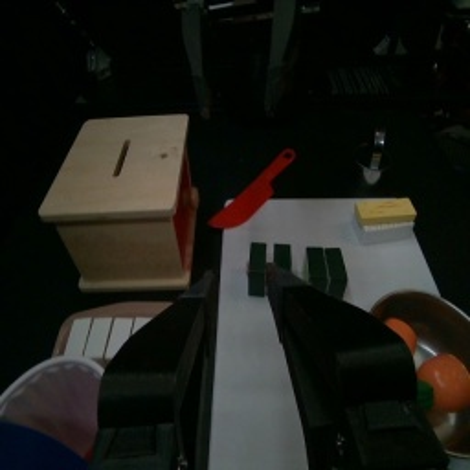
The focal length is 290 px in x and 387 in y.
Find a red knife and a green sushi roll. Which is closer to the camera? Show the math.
Red knife: at (252, 188), depth ≈ 46.6 cm
Green sushi roll: at (283, 256), depth ≈ 34.3 cm
Compare the depths: 34.3 < 46.6
Closer to the camera: green sushi roll
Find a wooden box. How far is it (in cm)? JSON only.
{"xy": [125, 175], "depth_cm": 34.3}
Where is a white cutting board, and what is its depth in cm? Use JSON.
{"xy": [256, 353], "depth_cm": 31.9}
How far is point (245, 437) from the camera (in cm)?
27.5
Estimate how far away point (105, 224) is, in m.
0.324
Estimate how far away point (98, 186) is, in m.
0.336
